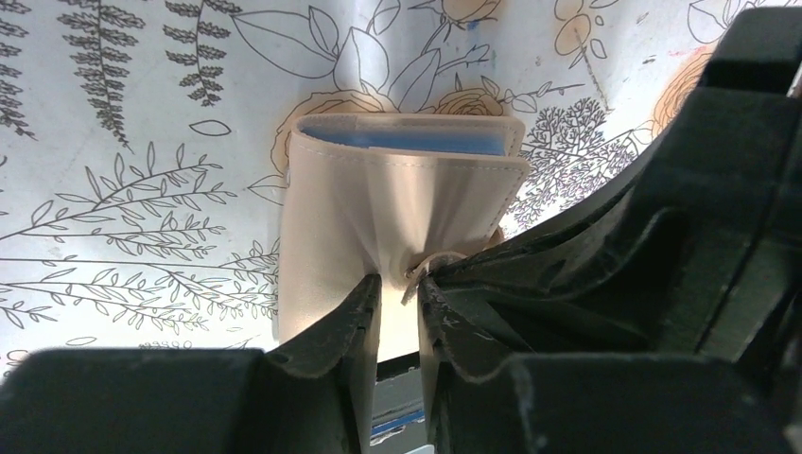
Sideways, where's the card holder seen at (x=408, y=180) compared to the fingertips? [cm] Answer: 0.4 right
